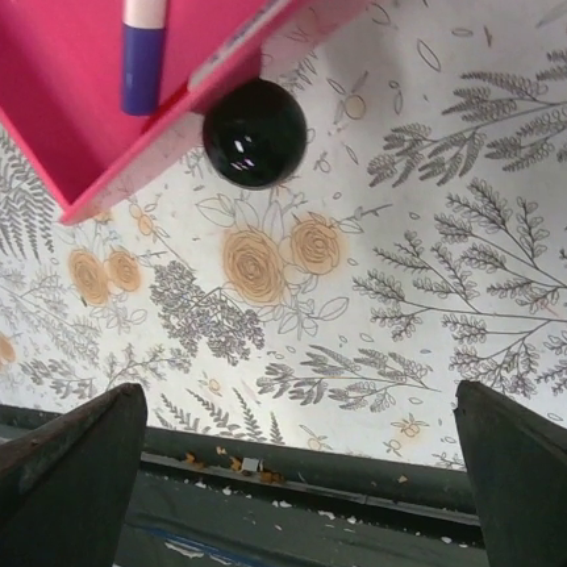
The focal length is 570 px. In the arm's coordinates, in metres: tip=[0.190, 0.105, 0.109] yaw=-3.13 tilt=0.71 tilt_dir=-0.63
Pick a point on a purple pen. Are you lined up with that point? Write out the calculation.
Purple pen: at (151, 42)
Spot straight below the gripper: (453, 267)
Gap right in the image ≈ -0.081 m
Gap up in the image ≈ 0.083 m
Image right, in the arm's axes = (cos(yaw), sin(yaw)) = (cos(-3.13), sin(-3.13)) = (-1.000, -0.012)
Image up, in the arm's axes = (-sin(yaw), cos(yaw)) = (0.012, -1.000)
Move = gap right · image right + gap up · image up = -0.081 · (-1.000, -0.012) + 0.083 · (0.012, -1.000) = (0.082, -0.082) m
Goal = tip + move = (0.190, 0.105) + (0.082, -0.082) = (0.272, 0.023) m
Distance to move = √(0.082² + (-0.082)²) = 0.116 m
Lined up (within 0.02 m)? 0.116 ≥ 0.02, so no
